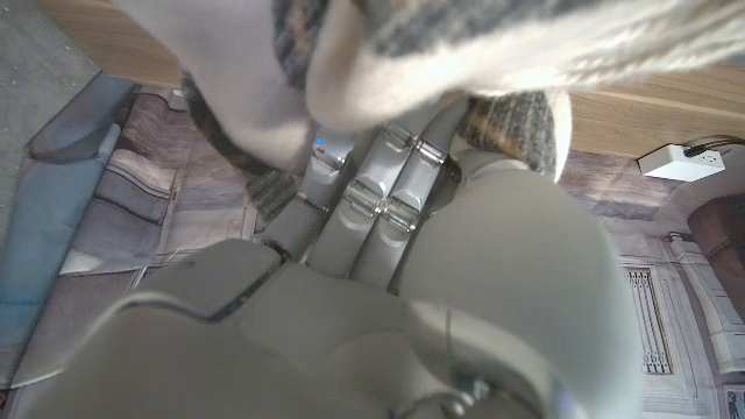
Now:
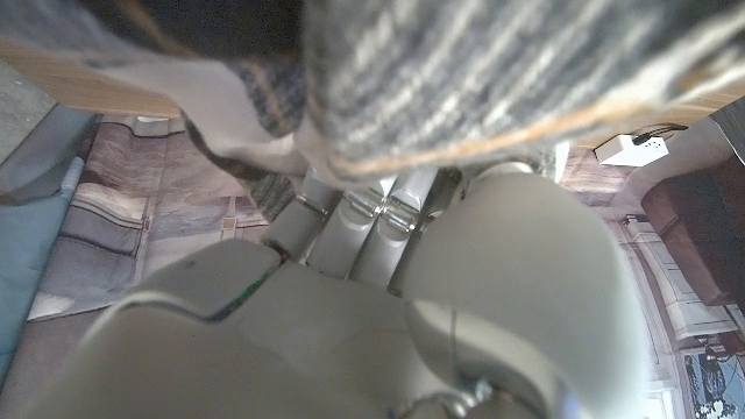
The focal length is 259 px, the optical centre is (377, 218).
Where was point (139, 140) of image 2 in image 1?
[172, 113]
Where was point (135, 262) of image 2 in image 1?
[161, 230]
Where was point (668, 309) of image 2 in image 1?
[713, 338]
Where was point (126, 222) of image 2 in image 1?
[155, 191]
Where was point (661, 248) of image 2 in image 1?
[708, 272]
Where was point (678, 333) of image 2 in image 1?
[722, 366]
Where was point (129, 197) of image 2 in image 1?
[160, 167]
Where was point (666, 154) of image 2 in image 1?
[721, 170]
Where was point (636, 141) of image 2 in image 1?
[687, 153]
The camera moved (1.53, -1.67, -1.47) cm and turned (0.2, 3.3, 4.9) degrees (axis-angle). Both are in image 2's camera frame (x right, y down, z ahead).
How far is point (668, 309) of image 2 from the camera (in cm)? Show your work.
Same point in image 1: (713, 338)
Lens distortion: small, but non-square pixels can throw off triangulation
Depth ~ 57.0 cm
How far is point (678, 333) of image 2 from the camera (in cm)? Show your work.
Same point in image 1: (722, 366)
Lens distortion: small, but non-square pixels can throw off triangulation
Depth ~ 55.4 cm
